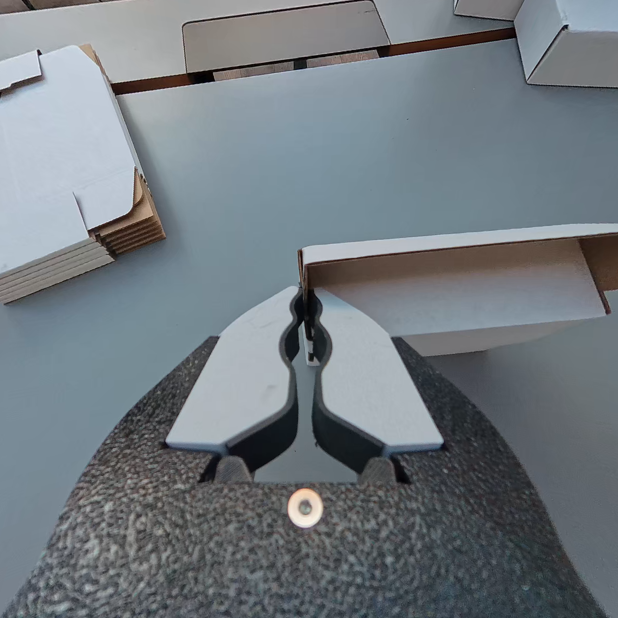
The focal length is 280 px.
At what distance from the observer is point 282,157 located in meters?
0.307

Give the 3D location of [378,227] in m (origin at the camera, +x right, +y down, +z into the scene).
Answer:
(0.068, -0.079, 0.280)

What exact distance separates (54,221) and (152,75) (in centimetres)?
23.5

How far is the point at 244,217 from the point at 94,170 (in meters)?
0.137

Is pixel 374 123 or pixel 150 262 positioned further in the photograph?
pixel 374 123

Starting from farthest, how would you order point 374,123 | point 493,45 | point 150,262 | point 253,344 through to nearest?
point 493,45, point 374,123, point 150,262, point 253,344

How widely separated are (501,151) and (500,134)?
0.024 m

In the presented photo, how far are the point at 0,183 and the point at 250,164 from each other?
0.224 metres

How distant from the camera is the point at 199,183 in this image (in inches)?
11.66

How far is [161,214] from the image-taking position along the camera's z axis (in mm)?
284

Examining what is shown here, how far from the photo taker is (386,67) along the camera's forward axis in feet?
1.144

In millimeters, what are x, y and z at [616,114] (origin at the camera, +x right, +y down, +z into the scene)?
(345, -217, 323)

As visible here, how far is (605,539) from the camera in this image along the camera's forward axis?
0.198 m

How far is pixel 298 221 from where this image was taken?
28.2 cm

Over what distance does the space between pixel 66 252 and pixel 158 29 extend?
341 millimetres

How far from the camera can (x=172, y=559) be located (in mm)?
42

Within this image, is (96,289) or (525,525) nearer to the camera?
(525,525)

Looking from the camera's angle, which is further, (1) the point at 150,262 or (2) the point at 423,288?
(1) the point at 150,262

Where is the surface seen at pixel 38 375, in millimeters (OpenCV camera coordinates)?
(-227, 56, 235)

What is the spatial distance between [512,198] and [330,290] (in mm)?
266

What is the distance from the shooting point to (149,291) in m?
0.258

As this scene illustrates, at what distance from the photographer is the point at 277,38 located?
14.38 inches

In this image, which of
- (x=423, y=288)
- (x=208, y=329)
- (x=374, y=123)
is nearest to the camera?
(x=423, y=288)
